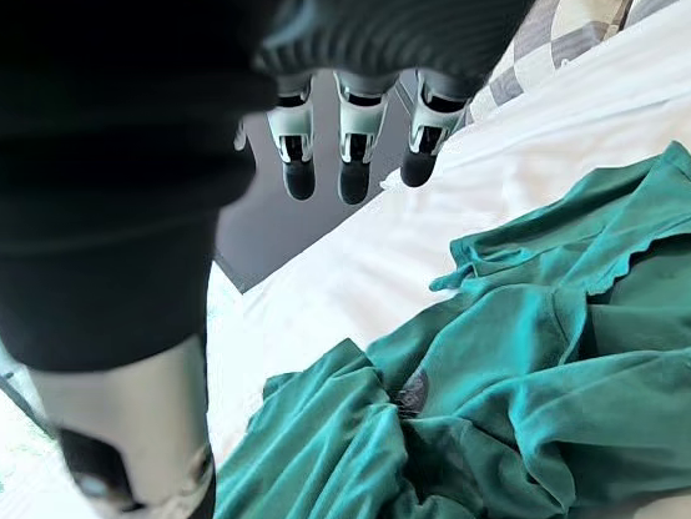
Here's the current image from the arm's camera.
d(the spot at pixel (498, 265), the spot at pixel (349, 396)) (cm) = 16.5
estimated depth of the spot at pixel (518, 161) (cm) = 50.0
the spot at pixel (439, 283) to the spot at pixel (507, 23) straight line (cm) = 29.1
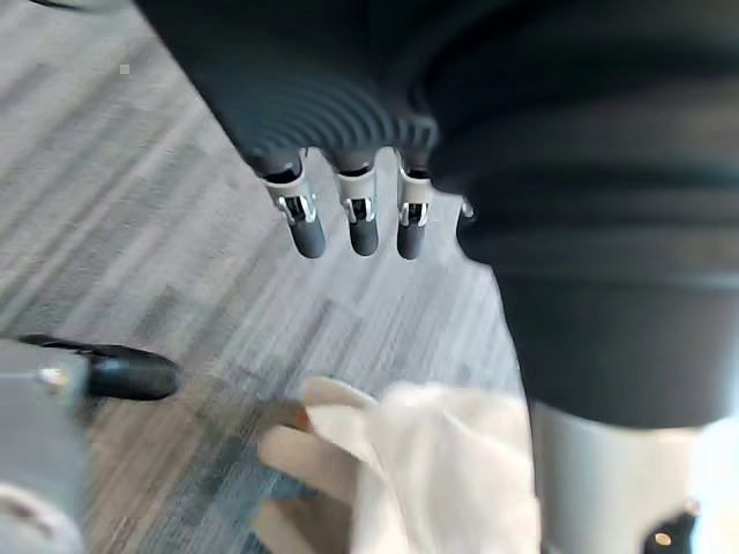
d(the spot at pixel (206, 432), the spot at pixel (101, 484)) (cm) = 14.0
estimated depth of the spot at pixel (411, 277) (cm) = 83.8
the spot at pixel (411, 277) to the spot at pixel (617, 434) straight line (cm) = 77.3
